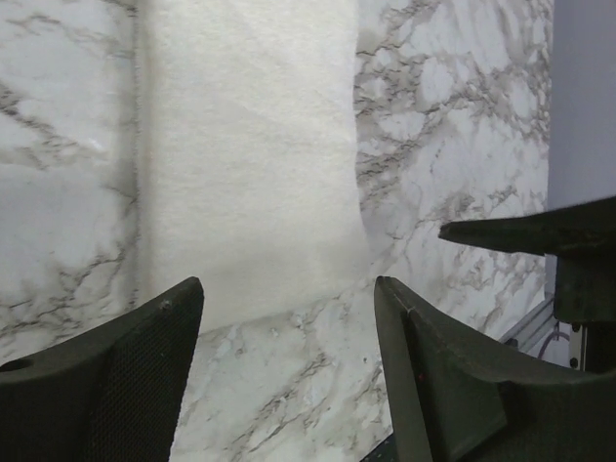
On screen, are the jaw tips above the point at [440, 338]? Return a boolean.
true
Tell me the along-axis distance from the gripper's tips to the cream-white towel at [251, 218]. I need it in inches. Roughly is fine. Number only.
3
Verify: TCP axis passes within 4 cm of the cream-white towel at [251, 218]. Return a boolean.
false
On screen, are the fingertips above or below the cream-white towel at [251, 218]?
below
